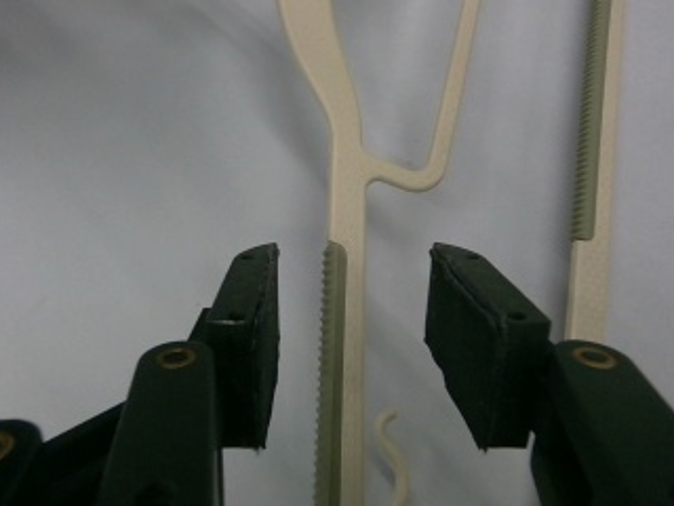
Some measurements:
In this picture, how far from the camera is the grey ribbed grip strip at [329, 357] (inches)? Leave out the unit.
5.0
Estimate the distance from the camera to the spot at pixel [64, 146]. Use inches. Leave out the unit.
6.4
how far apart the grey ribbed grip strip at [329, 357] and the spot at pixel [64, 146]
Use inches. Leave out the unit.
5.0
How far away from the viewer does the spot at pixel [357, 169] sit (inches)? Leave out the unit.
6.1
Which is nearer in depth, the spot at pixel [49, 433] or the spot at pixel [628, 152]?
spot at pixel [49, 433]
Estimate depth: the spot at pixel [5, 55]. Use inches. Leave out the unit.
7.0
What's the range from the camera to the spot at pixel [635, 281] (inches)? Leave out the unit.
5.7
